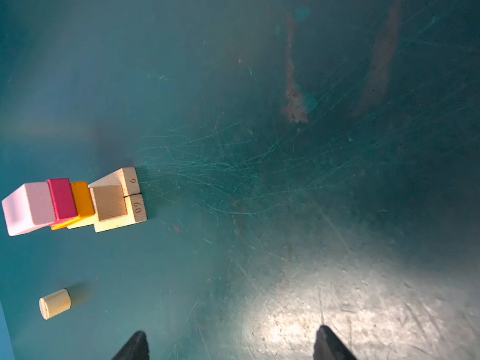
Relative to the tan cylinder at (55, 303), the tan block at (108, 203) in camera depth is closer.
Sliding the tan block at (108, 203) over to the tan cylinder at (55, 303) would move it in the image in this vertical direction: down.
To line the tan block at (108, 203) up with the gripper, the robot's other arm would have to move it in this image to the right.
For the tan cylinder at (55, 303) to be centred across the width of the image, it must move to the right.
